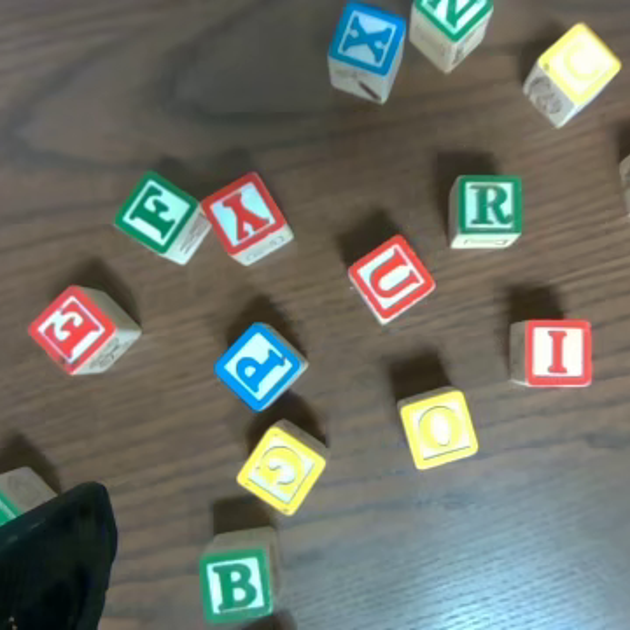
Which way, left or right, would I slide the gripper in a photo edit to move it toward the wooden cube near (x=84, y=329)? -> left
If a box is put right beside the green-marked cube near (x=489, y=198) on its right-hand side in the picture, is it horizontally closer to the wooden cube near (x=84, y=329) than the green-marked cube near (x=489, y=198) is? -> no
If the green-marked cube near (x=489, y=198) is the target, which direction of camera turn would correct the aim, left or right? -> right
